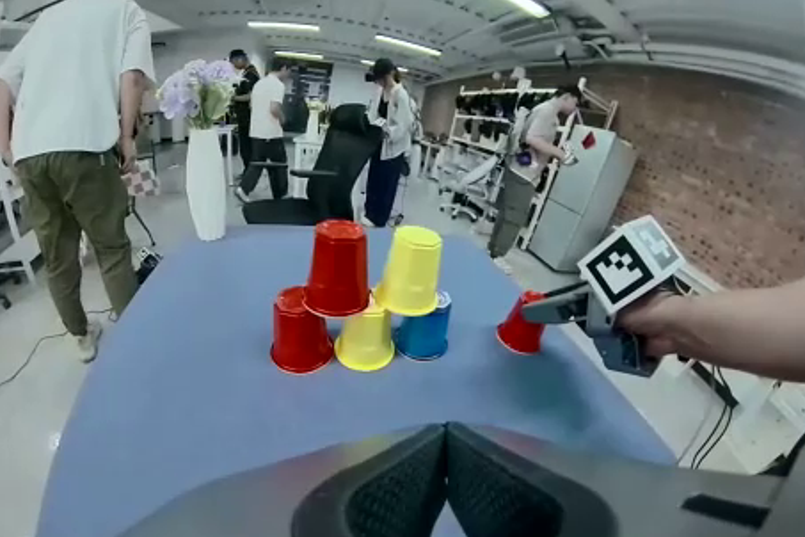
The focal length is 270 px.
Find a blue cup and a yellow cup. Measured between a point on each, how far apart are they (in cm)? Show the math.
Blue cup: pixel (422, 335), depth ≈ 32.4 cm
Yellow cup: pixel (406, 292), depth ≈ 27.4 cm
Difference in the image plane ≈ 5.3 cm
Depth difference = 32.4 - 27.4 = 5.0 cm
Distance = √(difference in the image plane² + depth difference²) = √(5.3² + 5.0²) = 7.3 cm
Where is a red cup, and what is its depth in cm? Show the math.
Pixel: (338, 269)
Edges: (311, 269), (366, 269)
Apparent size = 366 - 311 = 55 px
Real size ≈ 5.1 cm
Distance = focal length · real size / apparent size = 270 · 5.1 / 55 = 25.0 cm
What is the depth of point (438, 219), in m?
3.37
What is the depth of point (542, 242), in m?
2.90
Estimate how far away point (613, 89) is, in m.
2.33
